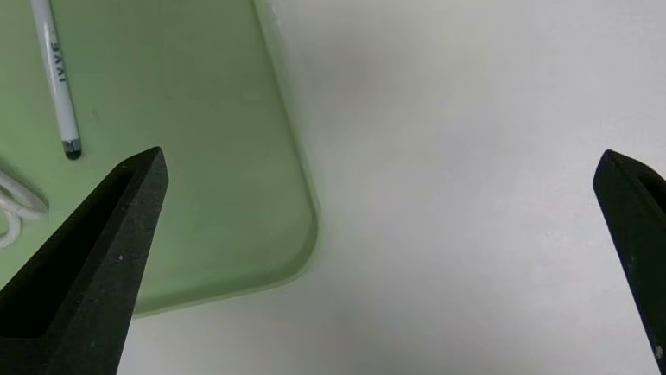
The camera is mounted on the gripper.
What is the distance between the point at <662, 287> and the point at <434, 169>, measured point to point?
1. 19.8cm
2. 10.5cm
1. 19.8cm
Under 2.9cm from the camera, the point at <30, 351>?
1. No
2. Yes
1. No
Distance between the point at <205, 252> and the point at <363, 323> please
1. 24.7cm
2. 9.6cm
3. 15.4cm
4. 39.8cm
2. 9.6cm
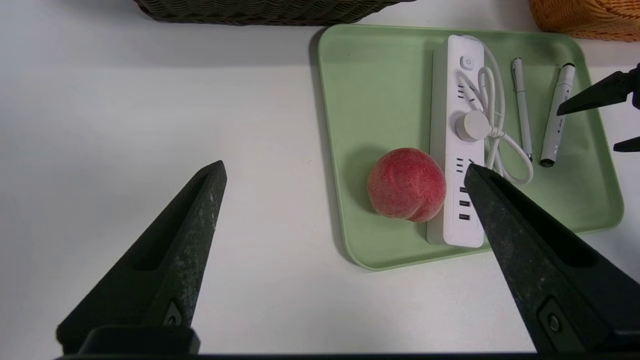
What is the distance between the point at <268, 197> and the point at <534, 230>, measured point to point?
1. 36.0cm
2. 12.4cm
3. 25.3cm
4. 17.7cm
3. 25.3cm
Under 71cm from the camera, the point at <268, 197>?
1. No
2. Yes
2. Yes
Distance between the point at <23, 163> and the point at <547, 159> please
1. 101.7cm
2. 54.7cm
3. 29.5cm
2. 54.7cm
